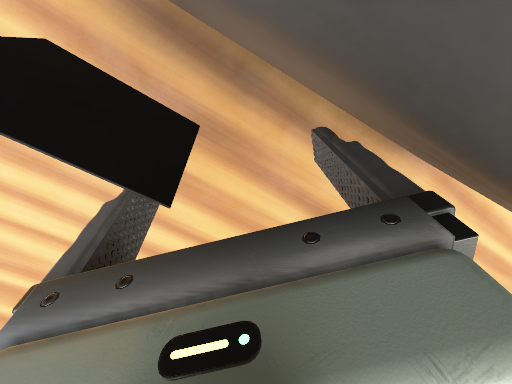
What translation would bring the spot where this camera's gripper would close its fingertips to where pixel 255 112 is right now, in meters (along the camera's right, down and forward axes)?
(0.015, -0.052, 0.053)

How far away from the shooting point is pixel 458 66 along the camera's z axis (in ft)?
0.106

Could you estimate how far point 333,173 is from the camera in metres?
0.147

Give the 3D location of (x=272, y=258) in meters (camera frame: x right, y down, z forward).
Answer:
(0.004, 0.016, 0.066)

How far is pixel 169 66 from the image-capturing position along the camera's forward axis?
0.214 m

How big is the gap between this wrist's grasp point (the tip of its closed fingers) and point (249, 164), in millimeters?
77

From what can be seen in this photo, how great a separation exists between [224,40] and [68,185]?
195 millimetres

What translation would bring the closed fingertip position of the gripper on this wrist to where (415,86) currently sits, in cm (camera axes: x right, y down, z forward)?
(3.7, 0.3, -14.7)

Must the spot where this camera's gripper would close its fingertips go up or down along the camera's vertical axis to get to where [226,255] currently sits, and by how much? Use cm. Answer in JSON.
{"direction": "down", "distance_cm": 3.5}

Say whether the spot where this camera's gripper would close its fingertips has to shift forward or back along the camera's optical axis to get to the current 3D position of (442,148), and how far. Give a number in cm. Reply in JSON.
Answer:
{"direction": "back", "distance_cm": 12.8}

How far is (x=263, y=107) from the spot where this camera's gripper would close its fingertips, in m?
0.079

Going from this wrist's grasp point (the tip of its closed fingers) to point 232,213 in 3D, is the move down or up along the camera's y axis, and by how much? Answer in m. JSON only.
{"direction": "down", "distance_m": 0.041}

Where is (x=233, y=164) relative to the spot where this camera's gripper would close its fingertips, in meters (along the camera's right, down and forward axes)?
(-0.006, -0.008, 0.075)

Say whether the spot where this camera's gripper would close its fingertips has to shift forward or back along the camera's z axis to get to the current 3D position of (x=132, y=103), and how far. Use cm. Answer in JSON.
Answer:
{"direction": "back", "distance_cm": 3.3}

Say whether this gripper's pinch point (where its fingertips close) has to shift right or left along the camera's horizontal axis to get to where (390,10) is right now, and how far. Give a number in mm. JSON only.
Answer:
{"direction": "right", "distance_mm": 30}

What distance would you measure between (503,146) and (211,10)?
2.46 inches

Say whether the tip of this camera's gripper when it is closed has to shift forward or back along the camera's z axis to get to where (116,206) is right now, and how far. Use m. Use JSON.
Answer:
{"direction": "back", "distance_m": 0.045}

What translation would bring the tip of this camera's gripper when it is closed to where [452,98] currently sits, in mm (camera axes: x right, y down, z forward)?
(42, 5, -148)

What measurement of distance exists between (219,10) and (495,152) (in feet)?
0.181

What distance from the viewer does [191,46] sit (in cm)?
20.9
